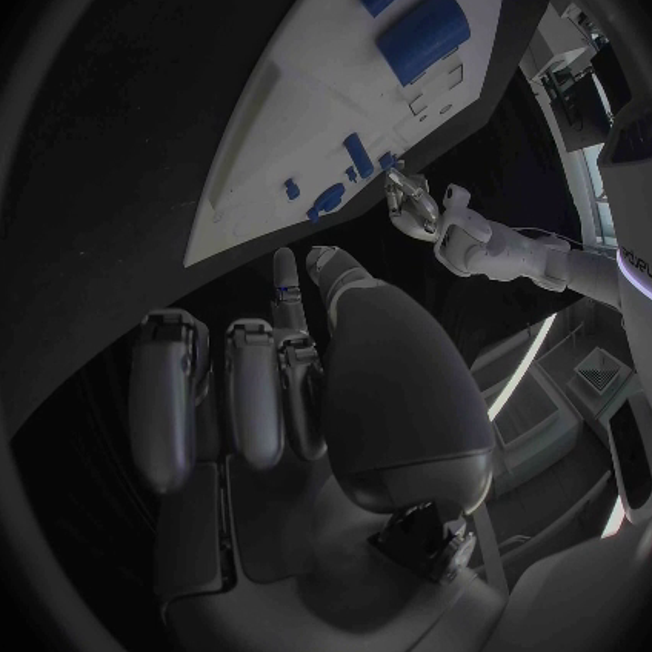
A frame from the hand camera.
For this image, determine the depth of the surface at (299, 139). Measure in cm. 13.0 centimetres or so.
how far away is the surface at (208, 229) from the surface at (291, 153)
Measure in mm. Close to 107 millimetres.
